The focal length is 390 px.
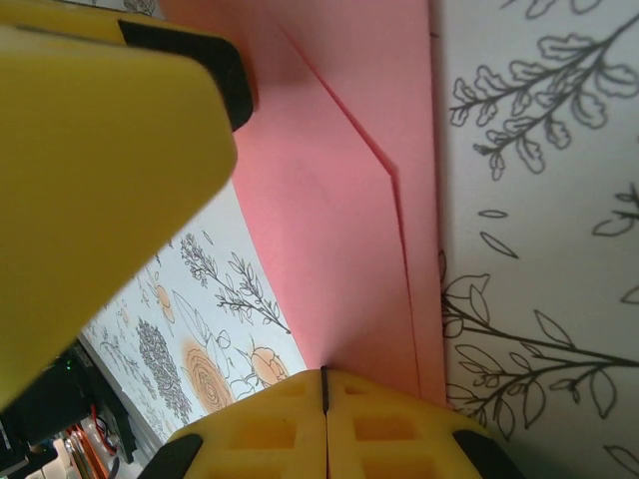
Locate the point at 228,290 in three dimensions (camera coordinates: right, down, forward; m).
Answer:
(-0.029, 0.016, 0.119)

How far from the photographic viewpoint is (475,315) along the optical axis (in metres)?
0.060

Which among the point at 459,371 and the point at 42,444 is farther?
the point at 42,444

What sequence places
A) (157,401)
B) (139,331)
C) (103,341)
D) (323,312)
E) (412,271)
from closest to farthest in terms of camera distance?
1. (412,271)
2. (323,312)
3. (139,331)
4. (157,401)
5. (103,341)

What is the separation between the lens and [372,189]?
6.5 cm

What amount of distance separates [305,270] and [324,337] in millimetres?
16

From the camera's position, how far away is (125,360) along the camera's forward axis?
0.267 metres

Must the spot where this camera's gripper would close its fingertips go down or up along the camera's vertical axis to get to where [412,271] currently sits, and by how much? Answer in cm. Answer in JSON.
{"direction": "up", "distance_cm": 3.0}

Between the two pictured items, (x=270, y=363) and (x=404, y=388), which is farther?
(x=270, y=363)

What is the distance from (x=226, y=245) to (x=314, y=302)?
37mm

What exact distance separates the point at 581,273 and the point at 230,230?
8.3 cm

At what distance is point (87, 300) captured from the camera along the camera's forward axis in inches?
1.59

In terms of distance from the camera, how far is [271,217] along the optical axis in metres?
0.088

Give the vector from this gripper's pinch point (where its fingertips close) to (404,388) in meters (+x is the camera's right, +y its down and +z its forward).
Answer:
(0.015, -0.007, -0.018)

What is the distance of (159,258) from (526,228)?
0.454 feet

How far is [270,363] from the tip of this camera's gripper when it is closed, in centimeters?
2.7

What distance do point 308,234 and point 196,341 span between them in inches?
3.78

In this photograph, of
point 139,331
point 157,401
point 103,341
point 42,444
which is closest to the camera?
point 139,331

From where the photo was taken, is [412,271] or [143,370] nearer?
[412,271]

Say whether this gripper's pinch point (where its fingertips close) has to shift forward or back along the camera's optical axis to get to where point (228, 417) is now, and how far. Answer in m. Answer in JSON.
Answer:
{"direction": "back", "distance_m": 0.026}

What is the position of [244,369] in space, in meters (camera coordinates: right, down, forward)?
(-0.026, 0.043, 0.129)

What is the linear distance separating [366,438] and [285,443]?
1.5 centimetres

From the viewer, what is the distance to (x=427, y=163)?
0.057 m

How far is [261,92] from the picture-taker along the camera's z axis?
76mm

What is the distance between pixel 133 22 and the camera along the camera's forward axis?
0.227 ft

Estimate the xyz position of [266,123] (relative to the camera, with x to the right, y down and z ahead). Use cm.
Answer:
(-1.1, -2.3, 7.8)

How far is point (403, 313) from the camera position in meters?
0.070
